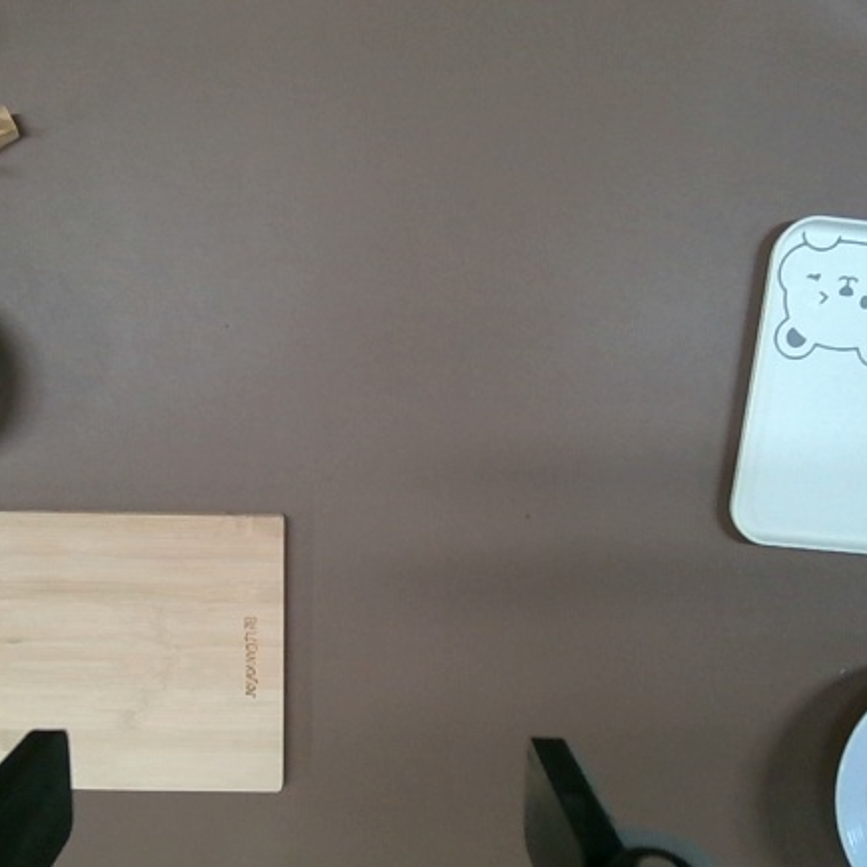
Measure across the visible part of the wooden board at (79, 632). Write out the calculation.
Physical size: about 23.4 cm
Endpoints: (79, 514), (79, 786)
Size in the image = 786 - 514 = 272 px
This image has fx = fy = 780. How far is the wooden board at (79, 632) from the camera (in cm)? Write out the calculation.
Distance from the camera = focal length * physical size / size in the image = 780 * 23.4 / 272 = 67.1 cm
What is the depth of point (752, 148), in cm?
60.6
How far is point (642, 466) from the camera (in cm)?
63.9
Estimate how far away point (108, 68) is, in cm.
58.7
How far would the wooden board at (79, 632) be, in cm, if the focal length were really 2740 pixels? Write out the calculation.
Distance from the camera = focal length * physical size / size in the image = 2740 * 23.4 / 272 = 235.7 cm
